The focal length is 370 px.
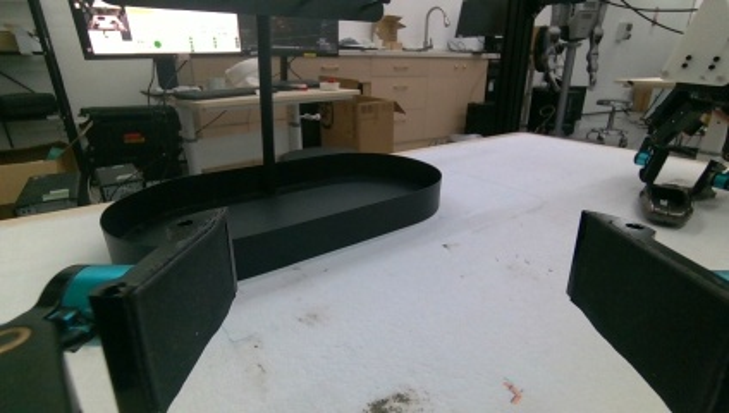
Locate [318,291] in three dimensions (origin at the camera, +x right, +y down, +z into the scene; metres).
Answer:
(-0.029, 0.054, 0.236)

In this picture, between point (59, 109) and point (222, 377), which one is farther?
point (59, 109)

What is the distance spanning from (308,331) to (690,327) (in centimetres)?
16.9

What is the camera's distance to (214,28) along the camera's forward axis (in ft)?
5.194

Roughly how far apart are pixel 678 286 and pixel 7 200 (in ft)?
8.253

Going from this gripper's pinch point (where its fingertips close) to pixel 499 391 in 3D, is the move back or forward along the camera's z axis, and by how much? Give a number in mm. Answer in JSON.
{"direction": "forward", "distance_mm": 51}

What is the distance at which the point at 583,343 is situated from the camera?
0.194 m

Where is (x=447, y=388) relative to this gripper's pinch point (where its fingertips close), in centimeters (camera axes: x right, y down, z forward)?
(2.8, 7.4, 5.3)

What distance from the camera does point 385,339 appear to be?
0.642 feet

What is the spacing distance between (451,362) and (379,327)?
0.139ft

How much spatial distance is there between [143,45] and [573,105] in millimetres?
3367

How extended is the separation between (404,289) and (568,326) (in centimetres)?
9.4

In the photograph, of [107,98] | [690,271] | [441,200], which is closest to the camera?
[690,271]

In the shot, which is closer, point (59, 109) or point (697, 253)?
point (697, 253)

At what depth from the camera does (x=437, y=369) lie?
0.581 ft

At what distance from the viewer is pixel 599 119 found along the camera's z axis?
3.369 meters

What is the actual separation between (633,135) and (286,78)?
2.925 metres

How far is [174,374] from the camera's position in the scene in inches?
2.48

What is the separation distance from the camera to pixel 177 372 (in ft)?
0.211

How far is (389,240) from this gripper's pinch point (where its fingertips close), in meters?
0.192

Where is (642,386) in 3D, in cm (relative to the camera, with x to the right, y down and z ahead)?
(12.6, 8.2, 16.9)

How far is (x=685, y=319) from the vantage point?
6.4 centimetres

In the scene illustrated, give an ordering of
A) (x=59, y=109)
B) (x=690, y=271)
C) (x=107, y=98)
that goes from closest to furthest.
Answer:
1. (x=690, y=271)
2. (x=59, y=109)
3. (x=107, y=98)

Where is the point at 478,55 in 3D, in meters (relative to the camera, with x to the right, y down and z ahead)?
(1.002, -1.325, 3.270)

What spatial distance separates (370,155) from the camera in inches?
17.55

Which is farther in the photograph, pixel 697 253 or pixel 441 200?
pixel 441 200

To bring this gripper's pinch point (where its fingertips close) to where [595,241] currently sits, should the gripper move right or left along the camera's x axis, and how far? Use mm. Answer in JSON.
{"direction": "right", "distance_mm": 45}
